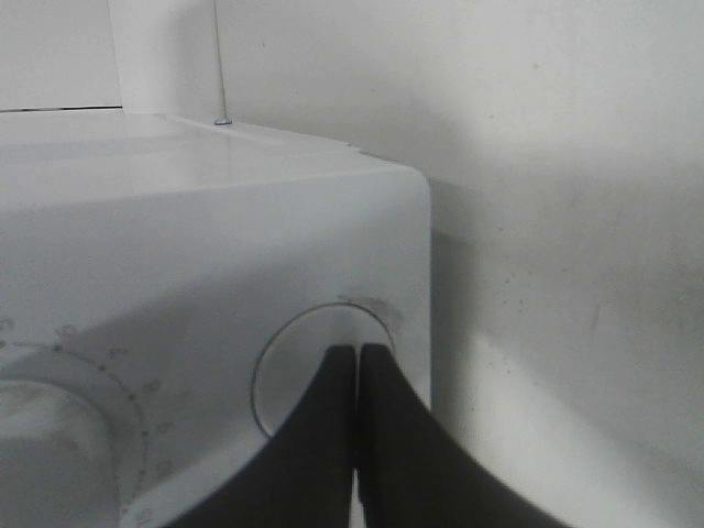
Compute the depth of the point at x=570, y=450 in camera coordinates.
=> The camera is 12.4 cm from the point at x=570, y=450.
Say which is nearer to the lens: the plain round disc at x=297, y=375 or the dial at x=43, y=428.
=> The dial is nearer the lens.
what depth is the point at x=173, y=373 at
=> Around 10.7 cm.
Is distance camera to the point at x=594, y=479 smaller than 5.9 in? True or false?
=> true
